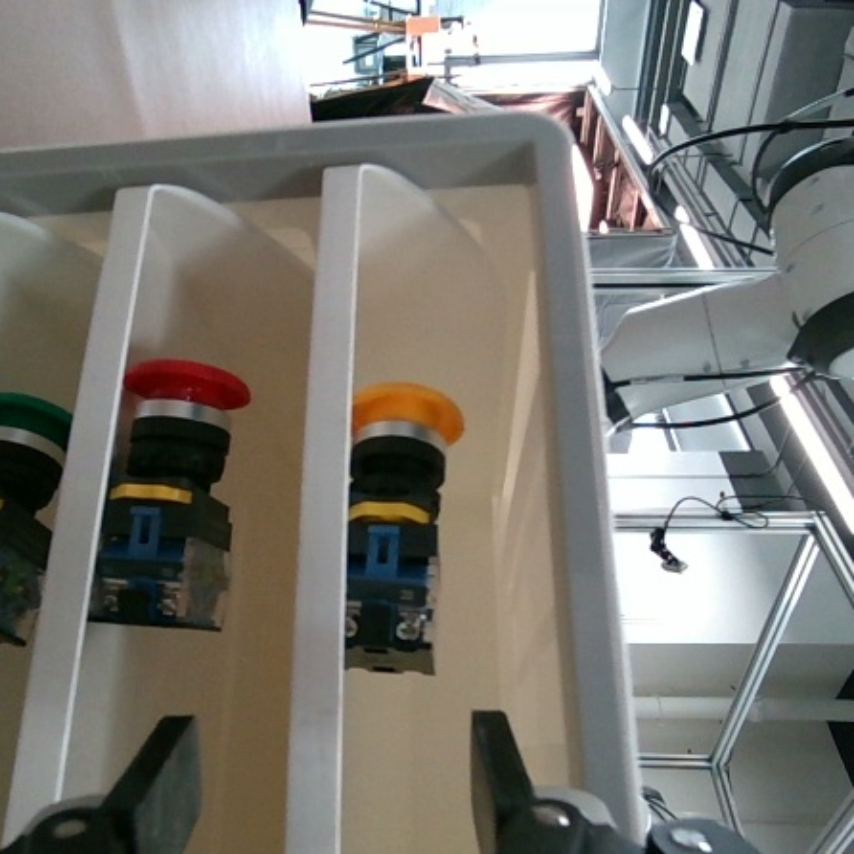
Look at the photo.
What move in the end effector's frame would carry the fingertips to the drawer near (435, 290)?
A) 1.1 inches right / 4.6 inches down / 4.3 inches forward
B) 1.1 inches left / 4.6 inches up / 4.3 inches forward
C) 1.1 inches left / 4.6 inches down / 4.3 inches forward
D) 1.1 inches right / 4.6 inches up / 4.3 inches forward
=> D
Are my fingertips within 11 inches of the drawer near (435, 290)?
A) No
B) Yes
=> B
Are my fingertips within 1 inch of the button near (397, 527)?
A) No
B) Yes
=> A
